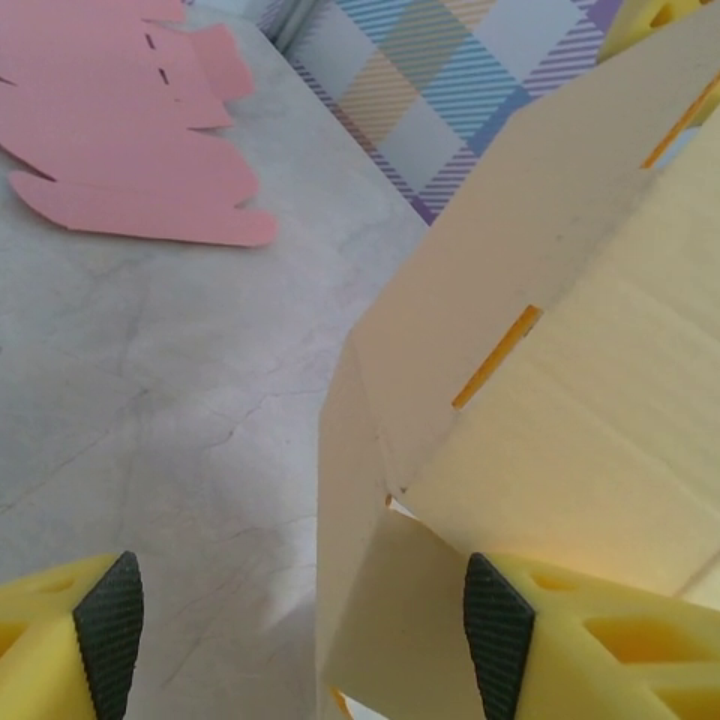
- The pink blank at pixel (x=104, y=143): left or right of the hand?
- It's left for the pink blank at pixel (x=104, y=143).
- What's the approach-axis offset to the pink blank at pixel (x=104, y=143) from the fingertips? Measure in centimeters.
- 38.6 centimeters more.
